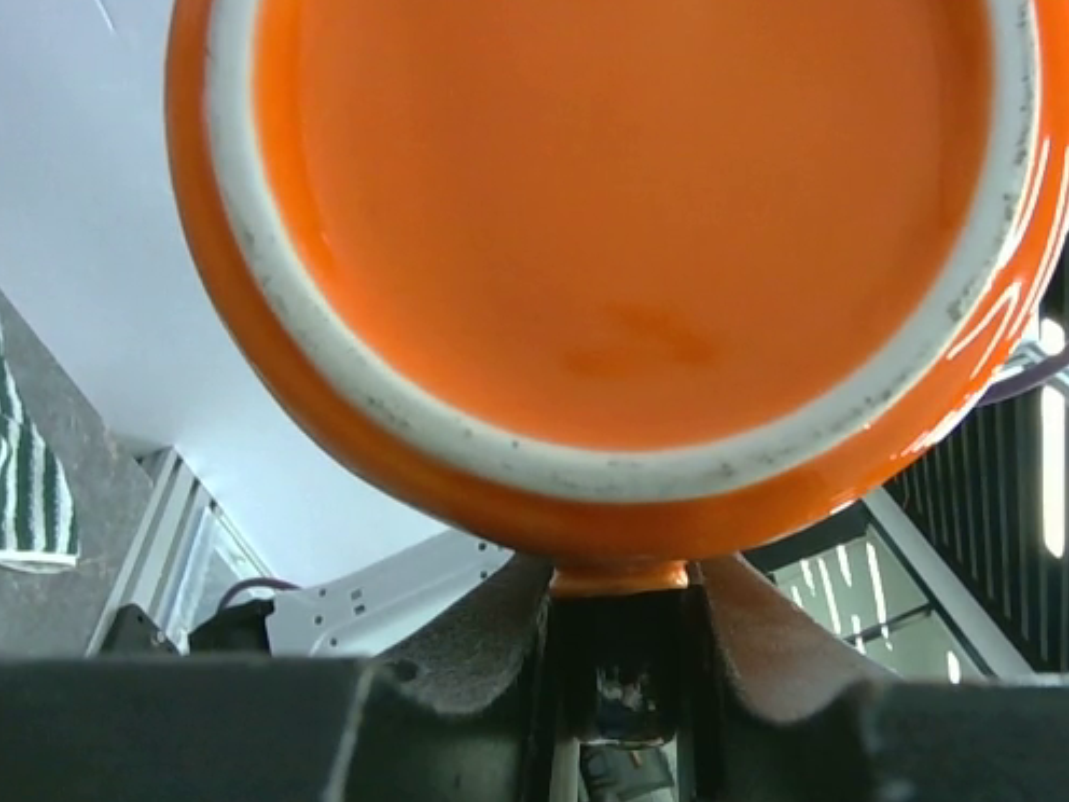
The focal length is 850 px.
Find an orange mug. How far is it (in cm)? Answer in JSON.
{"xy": [628, 210], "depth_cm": 8.3}
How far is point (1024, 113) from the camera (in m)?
0.079
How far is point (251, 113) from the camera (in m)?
0.081
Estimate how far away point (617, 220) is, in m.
0.083
